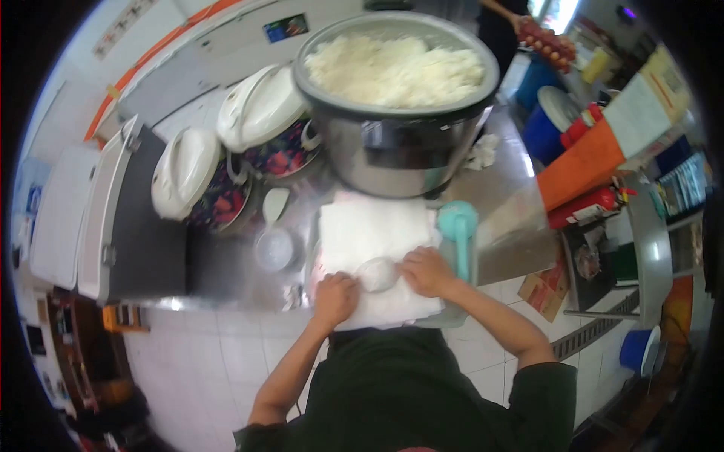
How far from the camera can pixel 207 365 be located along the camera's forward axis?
1271mm

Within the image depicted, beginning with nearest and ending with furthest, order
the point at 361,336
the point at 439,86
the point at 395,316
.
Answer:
1. the point at 439,86
2. the point at 361,336
3. the point at 395,316

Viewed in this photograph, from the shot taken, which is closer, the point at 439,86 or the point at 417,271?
the point at 439,86

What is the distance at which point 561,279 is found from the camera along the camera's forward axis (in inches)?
47.27

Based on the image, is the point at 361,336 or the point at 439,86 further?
the point at 361,336

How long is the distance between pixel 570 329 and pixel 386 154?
192.1 cm

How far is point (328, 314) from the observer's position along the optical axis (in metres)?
0.431

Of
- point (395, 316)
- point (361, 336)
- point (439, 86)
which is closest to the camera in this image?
point (439, 86)

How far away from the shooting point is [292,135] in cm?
46.0

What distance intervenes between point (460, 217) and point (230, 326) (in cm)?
144.8

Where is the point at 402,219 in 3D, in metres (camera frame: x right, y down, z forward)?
(0.086, -0.044, 0.544)

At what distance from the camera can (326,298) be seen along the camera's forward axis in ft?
1.480

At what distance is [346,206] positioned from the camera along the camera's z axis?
55.6 cm

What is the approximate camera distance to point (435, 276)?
44.6cm

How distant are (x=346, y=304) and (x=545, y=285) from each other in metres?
1.496

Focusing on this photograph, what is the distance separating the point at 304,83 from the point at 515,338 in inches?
21.85

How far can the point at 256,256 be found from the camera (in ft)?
1.780

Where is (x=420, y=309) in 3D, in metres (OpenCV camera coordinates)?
(0.121, 0.162, 0.496)

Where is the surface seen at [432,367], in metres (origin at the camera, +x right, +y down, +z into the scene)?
(0.100, 0.198, 0.303)

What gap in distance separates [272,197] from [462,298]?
529mm

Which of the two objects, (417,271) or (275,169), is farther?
(275,169)

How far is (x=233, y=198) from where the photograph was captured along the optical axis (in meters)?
0.521

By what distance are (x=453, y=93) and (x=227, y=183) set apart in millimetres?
502
